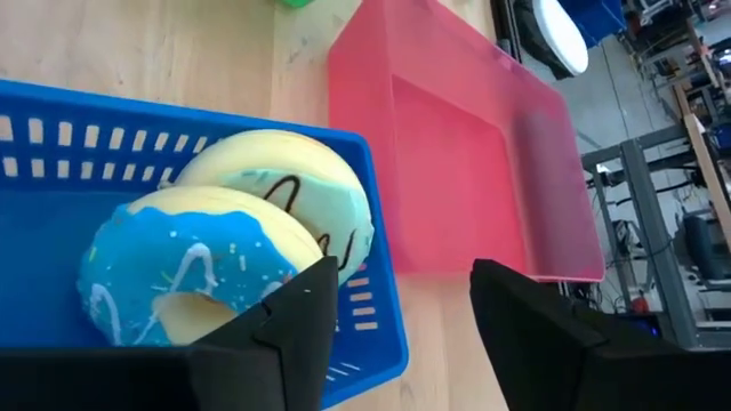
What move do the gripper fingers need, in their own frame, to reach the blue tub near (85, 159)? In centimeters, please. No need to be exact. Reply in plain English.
11 centimetres left, 3 centimetres up and 4 centimetres forward.
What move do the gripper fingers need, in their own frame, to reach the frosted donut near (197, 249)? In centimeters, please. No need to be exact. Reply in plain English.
6 centimetres left, 0 centimetres up and 1 centimetre forward.
